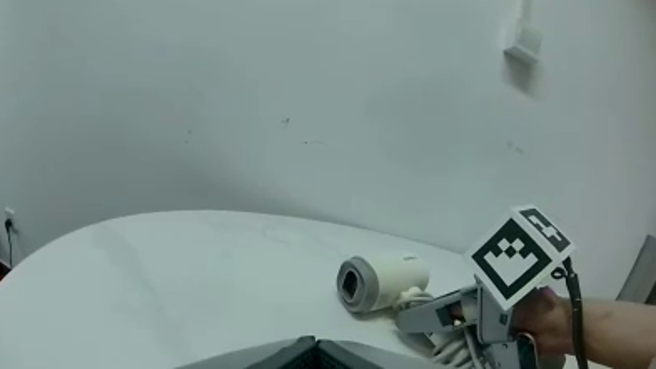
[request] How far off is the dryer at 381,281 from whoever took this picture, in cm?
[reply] That's 30cm.
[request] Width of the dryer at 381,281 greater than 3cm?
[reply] Yep.
